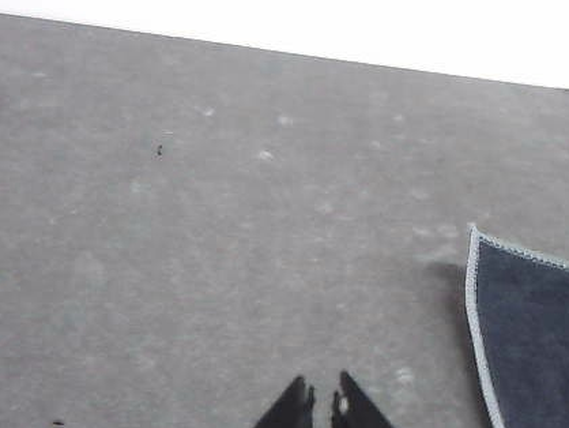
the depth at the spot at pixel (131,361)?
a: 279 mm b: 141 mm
a: 279 mm
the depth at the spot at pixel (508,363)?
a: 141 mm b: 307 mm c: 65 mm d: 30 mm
b: 307 mm
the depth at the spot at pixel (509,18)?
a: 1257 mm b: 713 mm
b: 713 mm
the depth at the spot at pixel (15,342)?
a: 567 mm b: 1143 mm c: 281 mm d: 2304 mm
c: 281 mm
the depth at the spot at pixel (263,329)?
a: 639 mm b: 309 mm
b: 309 mm
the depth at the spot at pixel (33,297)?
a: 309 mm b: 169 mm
a: 309 mm
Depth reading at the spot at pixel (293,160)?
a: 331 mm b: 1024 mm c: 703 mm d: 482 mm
d: 482 mm
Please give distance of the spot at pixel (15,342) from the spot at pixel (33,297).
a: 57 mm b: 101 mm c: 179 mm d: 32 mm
d: 32 mm
